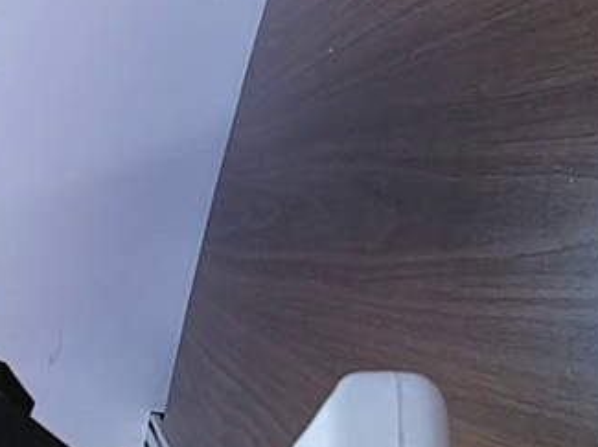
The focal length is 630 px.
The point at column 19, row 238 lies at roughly 28 inches from the camera.
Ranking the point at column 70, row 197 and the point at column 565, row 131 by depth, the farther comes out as the point at column 70, row 197.
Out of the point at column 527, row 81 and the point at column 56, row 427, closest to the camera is the point at column 527, row 81.
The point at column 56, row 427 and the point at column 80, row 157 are 14 inches apart.
